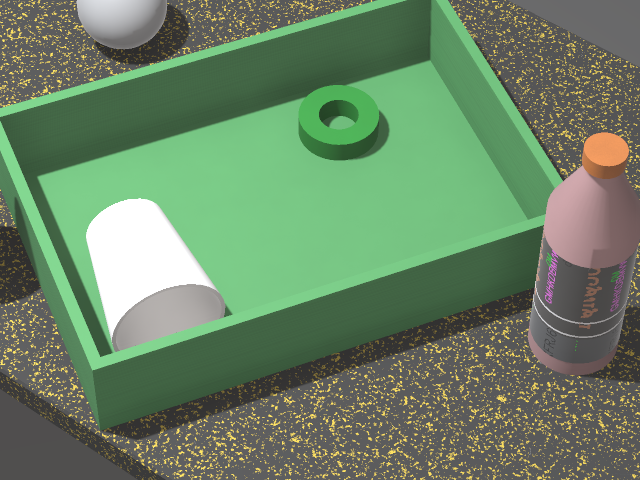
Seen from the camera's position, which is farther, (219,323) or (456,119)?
(456,119)

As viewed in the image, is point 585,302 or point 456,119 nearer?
point 585,302

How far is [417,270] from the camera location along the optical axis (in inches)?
58.90

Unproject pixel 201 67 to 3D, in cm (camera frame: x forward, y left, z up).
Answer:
(162.6, 9.3, 13.6)

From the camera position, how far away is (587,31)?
2.649 metres

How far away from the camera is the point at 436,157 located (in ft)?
5.421

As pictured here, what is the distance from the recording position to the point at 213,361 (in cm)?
148.0

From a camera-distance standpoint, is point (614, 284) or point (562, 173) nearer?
point (614, 284)

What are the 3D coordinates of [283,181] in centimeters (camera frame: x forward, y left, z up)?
(163.5, 2.9, 4.6)

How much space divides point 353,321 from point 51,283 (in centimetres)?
22.2

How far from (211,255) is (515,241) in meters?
0.237

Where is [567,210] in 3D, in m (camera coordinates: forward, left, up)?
(1.408, -0.168, 0.020)

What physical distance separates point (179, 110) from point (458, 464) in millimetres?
382

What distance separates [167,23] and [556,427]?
506mm

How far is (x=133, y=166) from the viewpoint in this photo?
5.392 ft

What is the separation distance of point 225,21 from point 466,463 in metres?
0.478

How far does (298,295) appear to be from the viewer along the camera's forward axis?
1474 millimetres

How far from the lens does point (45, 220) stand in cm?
160.8

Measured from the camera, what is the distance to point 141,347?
1444 mm

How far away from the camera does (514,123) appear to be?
157.9 cm

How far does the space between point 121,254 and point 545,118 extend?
0.395m
